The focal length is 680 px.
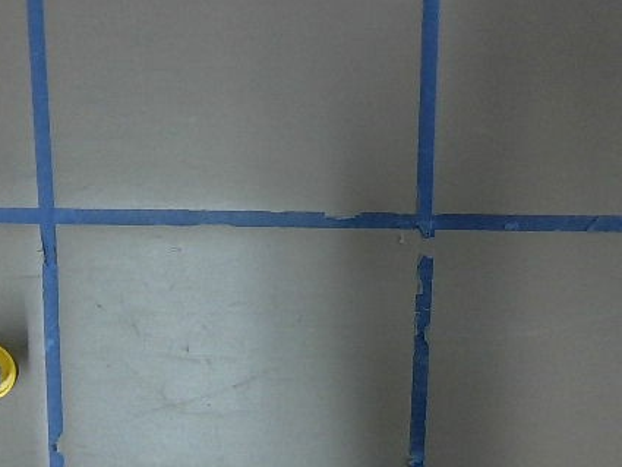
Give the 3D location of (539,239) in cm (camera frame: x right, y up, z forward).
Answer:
(14.2, -0.4, 43.3)

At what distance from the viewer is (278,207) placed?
0.43m

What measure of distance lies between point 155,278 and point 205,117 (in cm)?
10.6

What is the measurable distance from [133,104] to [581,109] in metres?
0.27

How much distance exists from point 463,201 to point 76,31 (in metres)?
0.26

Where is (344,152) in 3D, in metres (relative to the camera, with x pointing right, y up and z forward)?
(0.021, 0.049, 0.426)

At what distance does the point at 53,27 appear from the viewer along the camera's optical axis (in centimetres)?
41.6

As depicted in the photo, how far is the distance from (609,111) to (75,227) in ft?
1.11

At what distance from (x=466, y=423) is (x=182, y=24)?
31.0 cm

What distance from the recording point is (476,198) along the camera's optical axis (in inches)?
16.94

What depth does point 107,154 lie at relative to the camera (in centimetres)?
42.3

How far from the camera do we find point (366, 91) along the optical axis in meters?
0.42

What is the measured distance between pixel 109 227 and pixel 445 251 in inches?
8.41

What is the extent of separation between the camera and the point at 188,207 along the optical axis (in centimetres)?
42.7

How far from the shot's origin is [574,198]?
0.43 m

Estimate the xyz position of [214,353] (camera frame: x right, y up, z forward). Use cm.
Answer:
(-6.3, -7.8, 43.6)

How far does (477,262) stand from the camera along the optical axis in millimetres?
434

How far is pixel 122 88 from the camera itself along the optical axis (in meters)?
0.42
